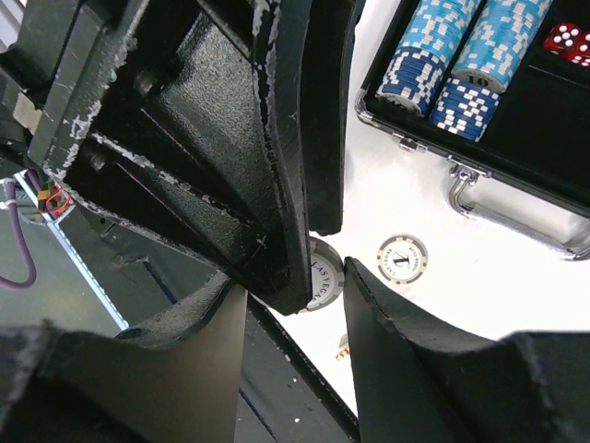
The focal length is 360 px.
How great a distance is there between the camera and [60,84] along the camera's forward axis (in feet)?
0.234

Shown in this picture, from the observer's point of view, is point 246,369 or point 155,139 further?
point 155,139

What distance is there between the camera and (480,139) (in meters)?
0.260

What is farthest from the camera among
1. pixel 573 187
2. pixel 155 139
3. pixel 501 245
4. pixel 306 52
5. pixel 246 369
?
pixel 501 245

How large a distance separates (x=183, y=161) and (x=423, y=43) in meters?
0.222

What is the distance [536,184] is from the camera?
24.6cm

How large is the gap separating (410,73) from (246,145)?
0.209 metres

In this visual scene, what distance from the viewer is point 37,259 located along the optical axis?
0.394m

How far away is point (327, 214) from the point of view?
149mm

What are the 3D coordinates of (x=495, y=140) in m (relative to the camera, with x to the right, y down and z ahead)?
(0.145, -0.061, 0.263)

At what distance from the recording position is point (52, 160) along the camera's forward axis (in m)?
0.085

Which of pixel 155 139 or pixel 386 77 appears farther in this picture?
pixel 386 77

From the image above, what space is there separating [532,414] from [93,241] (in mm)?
414

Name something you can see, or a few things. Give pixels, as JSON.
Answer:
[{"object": "grey-and-white round poker chip", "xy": [324, 281]}]

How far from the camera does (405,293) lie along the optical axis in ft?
0.999

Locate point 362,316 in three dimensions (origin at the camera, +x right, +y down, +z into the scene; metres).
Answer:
(0.015, 0.022, 0.085)

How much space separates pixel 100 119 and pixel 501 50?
25.5 centimetres

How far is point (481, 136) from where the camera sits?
25.6 centimetres
